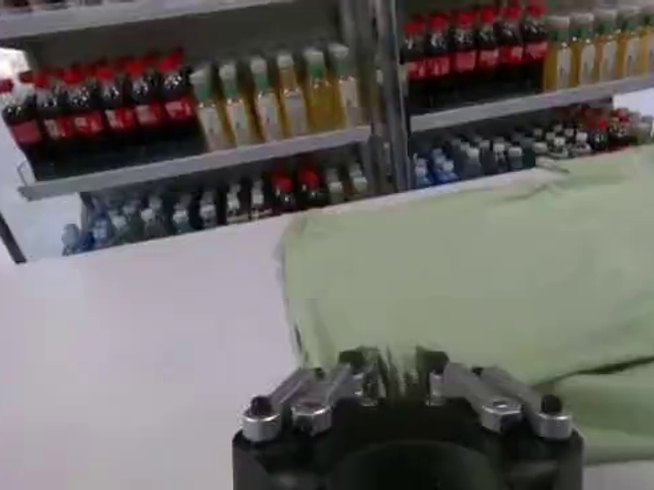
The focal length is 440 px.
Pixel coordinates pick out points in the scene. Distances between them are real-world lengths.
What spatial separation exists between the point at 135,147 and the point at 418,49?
78.0cm

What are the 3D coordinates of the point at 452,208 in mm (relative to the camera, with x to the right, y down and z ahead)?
(136, -40, 468)

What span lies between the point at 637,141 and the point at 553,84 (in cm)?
36.3

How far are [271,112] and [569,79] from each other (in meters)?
0.862

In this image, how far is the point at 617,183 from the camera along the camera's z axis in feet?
1.523

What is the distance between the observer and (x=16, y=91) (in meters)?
1.111

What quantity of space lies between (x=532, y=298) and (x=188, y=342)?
0.263m

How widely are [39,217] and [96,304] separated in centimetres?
151.3

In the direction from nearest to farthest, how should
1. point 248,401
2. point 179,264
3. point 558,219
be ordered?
point 248,401 → point 558,219 → point 179,264

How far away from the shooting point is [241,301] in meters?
0.384

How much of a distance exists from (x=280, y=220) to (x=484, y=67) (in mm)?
946

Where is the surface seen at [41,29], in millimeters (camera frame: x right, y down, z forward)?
(-631, -478, 1039)

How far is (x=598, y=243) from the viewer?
366 mm

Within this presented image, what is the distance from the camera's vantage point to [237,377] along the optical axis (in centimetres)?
30.2

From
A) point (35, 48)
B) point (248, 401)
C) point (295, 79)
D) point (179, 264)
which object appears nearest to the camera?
point (248, 401)

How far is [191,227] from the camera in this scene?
4.123 feet

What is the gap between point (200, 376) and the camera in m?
0.309

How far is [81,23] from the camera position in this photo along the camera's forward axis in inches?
40.88

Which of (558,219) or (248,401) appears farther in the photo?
(558,219)

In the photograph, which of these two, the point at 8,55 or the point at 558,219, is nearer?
the point at 558,219

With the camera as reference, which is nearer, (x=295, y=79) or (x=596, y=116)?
(x=295, y=79)

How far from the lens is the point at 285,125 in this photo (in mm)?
1193

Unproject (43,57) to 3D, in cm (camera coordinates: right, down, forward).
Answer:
(-80.7, -53.5, 133.3)
